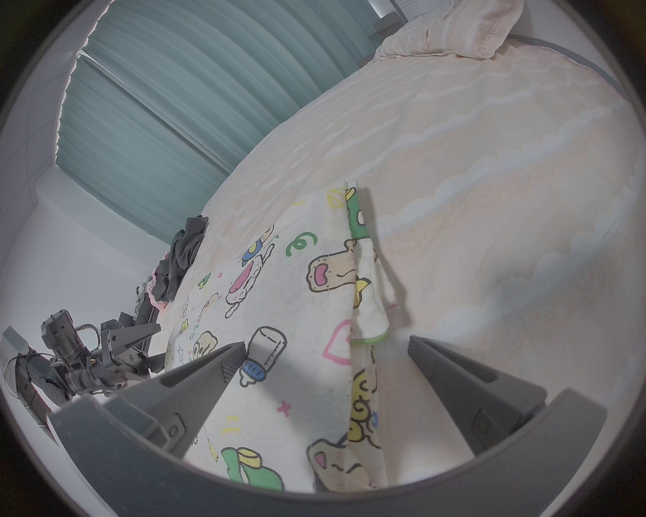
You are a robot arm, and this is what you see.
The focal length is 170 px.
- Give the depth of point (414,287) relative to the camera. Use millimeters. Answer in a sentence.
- From the lens, point (414,287) is about 85 mm away.
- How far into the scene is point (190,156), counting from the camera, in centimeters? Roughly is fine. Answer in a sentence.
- The depth of point (190,156) is 119 cm.
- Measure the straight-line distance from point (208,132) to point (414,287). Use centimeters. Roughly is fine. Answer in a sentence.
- The estimated distance from point (414,287) to point (208,132) is 176 cm.
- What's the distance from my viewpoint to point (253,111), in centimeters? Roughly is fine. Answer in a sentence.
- The camera sees point (253,111) at a depth of 104 cm.
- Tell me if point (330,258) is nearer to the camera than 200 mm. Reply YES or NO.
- YES
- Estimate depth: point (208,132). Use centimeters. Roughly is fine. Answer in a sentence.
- From the lens, point (208,132) is about 108 cm away.
